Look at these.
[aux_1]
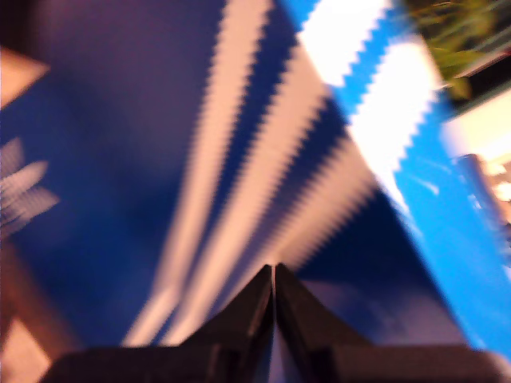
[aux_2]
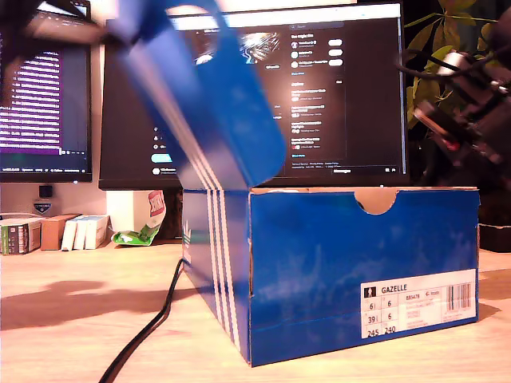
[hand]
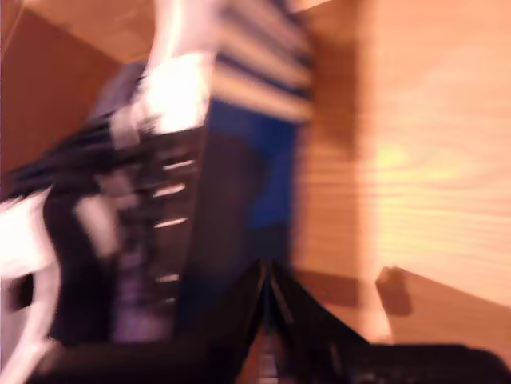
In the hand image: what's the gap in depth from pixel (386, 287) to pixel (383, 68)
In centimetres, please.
5.3 cm
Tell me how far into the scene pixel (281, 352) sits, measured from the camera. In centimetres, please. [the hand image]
10.1 cm
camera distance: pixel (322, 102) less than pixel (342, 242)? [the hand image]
No
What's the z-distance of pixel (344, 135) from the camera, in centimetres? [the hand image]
23.9 cm
